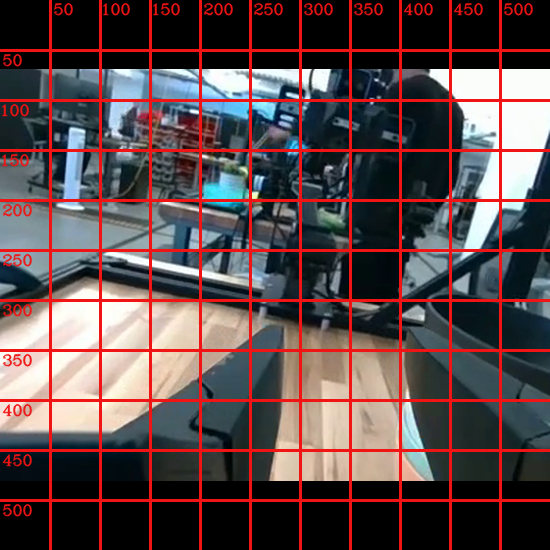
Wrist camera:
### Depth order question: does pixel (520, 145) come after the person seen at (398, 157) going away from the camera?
Yep

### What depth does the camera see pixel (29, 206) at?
5.11 m

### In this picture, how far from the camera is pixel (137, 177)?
5.69 m

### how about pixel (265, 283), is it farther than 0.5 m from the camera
Yep

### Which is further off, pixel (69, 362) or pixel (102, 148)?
Pixel (102, 148)

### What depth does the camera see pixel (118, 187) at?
5.85 m

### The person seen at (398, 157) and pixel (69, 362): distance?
0.48 m

